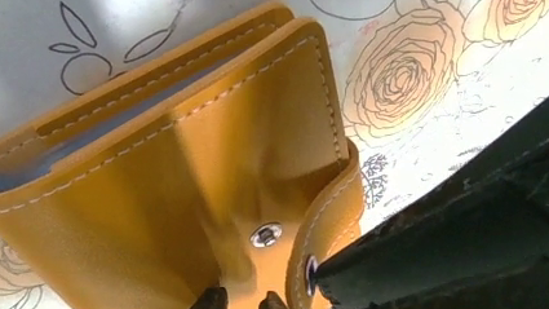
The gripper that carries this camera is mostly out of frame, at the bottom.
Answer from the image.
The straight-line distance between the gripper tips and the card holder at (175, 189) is 0.045 m.
